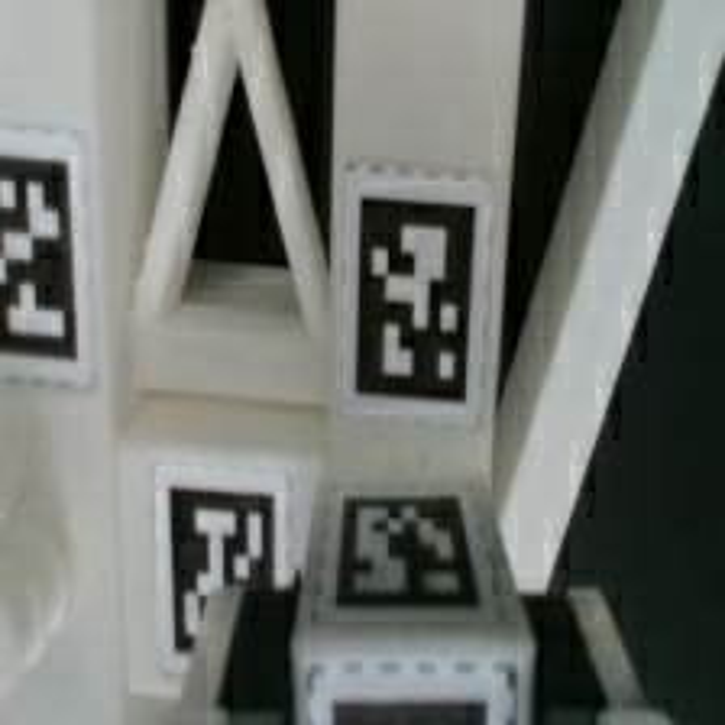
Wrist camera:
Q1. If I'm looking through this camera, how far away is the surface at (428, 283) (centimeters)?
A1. ~9.0 centimeters

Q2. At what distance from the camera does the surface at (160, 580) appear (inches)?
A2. ~4.0 inches

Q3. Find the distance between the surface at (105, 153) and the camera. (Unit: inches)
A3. ~3.6 inches

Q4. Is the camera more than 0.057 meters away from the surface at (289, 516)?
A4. yes

